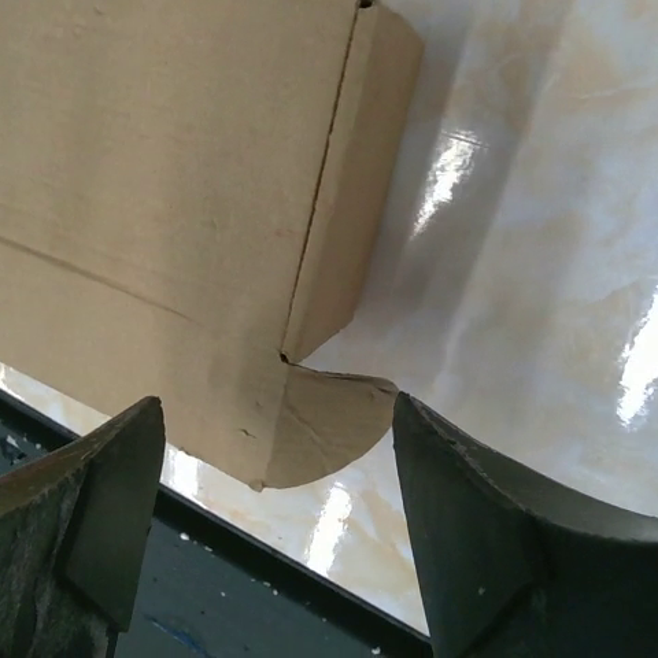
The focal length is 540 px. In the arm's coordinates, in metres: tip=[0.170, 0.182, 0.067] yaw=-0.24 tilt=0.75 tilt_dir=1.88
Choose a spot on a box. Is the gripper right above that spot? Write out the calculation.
Box: at (130, 178)
Where the gripper would land: (290, 398)
Error right in the image ≈ -0.051 m
Error up in the image ≈ 0.062 m
Image right, in the arm's axes = (cos(yaw), sin(yaw)) = (cos(-0.24), sin(-0.24)) = (0.971, -0.238)
Image up, in the arm's axes = (-sin(yaw), cos(yaw)) = (0.238, 0.971)
Move = error right * image right + error up * image up = -0.051 * (0.971, -0.238) + 0.062 * (0.238, 0.971) = (-0.035, 0.072) m
Target = tip + move = (0.170, 0.182) + (-0.035, 0.072) = (0.135, 0.254) m
Distance to move = sqrt((-0.035)^2 + 0.072^2) = 0.080 m
Lined up (within 0.02 m)? 0.080 >= 0.02, so no
